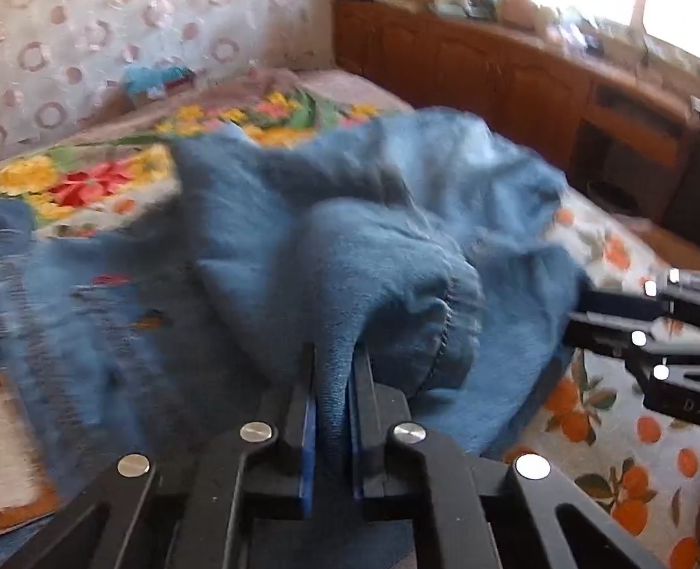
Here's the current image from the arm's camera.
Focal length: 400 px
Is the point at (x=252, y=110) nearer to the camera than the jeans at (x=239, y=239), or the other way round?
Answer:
The jeans at (x=239, y=239).
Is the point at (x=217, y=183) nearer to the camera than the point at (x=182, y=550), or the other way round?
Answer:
The point at (x=182, y=550).
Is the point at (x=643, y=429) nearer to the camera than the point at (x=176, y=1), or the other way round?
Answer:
The point at (x=643, y=429).
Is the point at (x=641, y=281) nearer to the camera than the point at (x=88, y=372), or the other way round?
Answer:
The point at (x=88, y=372).
